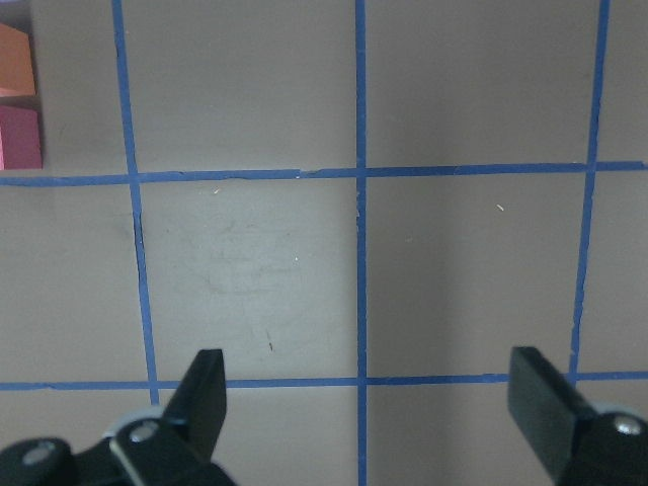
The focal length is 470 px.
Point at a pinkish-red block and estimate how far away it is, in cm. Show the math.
Pixel: (18, 124)
Edges: (21, 108), (21, 168)
Size in the image = 168 - 108 = 60 px
Real size ≈ 5.9 cm
Depth = focal length * real size / size in the image = 470 * 5.9 / 60 = 46.2 cm
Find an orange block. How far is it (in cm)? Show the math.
Pixel: (16, 75)
Edges: (17, 30), (17, 95)
Size in the image = 95 - 30 = 65 px
Real size ≈ 6.3 cm
Depth = focal length * real size / size in the image = 470 * 6.3 / 65 = 45.6 cm
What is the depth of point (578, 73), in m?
0.477
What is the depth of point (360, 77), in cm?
47.9
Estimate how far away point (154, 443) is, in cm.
9.5
